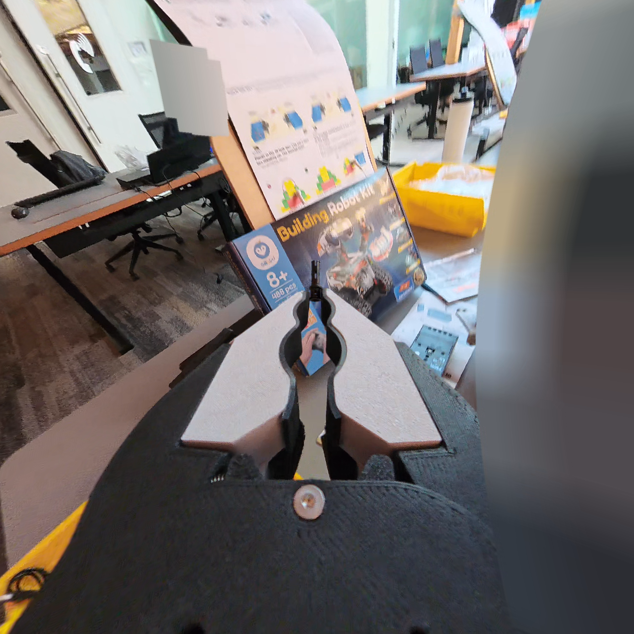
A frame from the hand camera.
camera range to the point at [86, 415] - 0.44 metres
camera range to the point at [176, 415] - 0.07 metres
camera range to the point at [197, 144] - 1.39 metres
